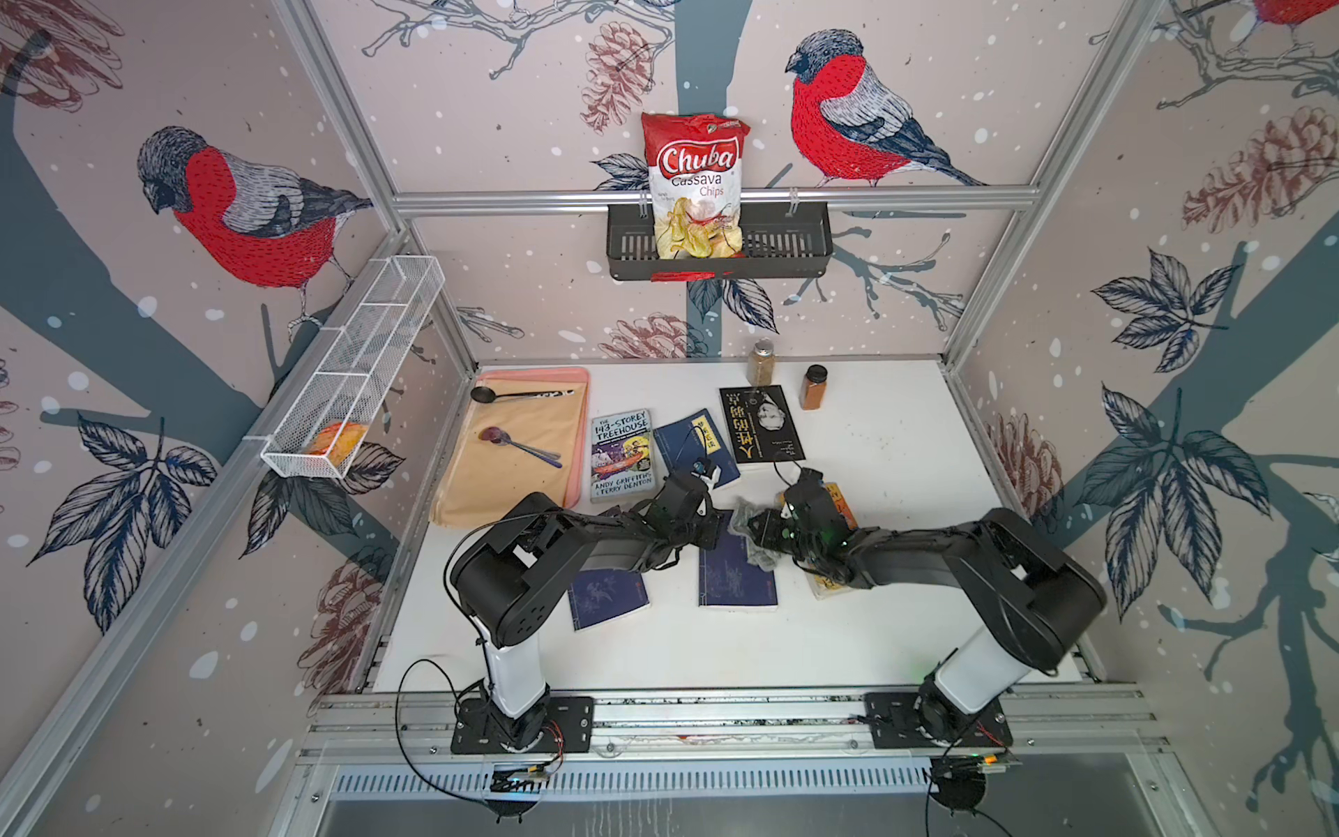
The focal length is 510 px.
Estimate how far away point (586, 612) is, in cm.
84.6
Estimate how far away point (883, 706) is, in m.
0.759
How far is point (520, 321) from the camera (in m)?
1.201
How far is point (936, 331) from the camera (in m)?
1.244
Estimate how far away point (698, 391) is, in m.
1.160
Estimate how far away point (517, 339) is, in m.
1.231
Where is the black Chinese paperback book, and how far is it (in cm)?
(761, 427), 108.5 cm
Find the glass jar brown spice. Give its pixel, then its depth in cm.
(761, 367), 112.6 cm
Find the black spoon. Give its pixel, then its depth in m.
(481, 395), 1.151 m
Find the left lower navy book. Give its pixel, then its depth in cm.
(597, 598), 86.3 cm
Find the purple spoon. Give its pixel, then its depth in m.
(493, 434), 1.091 m
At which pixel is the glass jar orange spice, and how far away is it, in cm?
(812, 392), 109.7 cm
